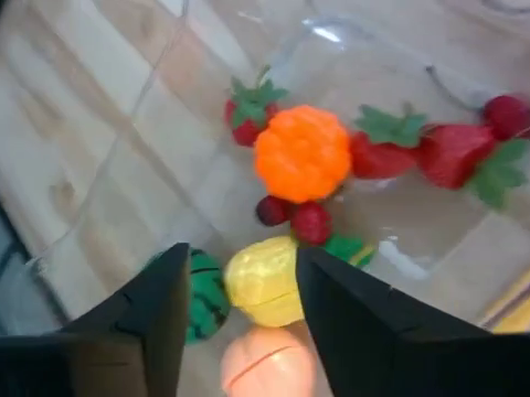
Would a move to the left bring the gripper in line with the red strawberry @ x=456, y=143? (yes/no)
no

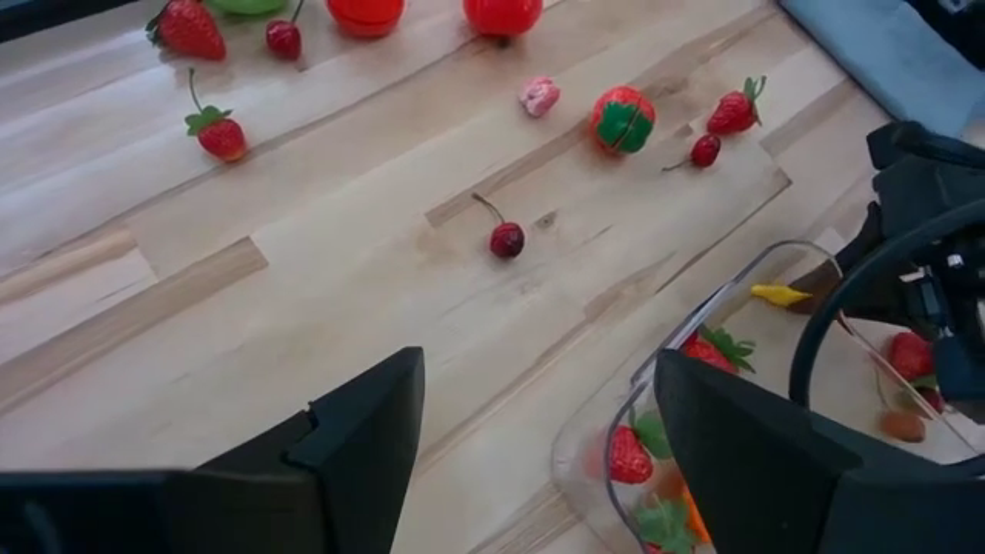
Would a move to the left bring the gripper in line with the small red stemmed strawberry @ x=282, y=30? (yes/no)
yes

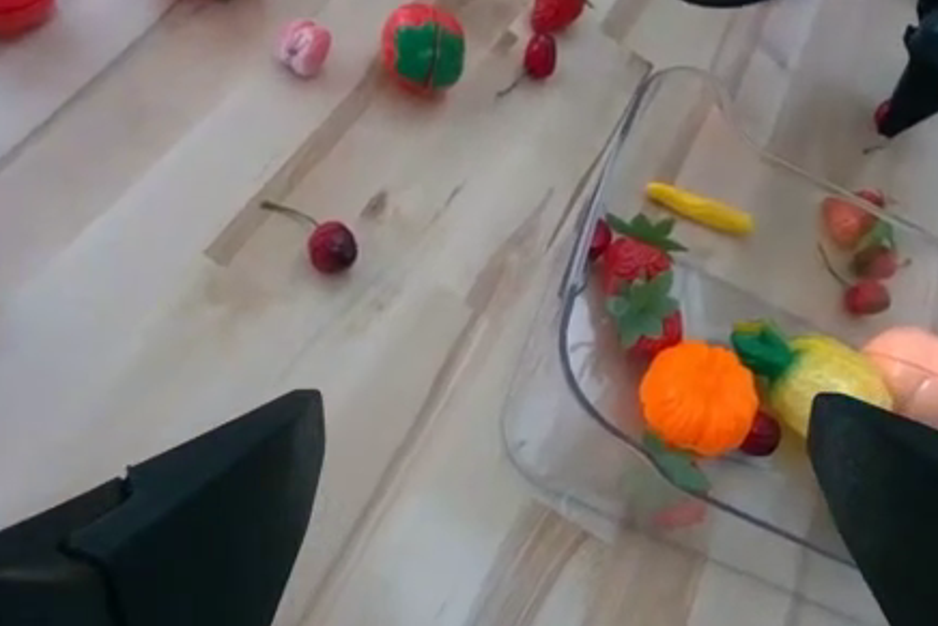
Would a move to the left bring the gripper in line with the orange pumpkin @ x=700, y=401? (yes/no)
no

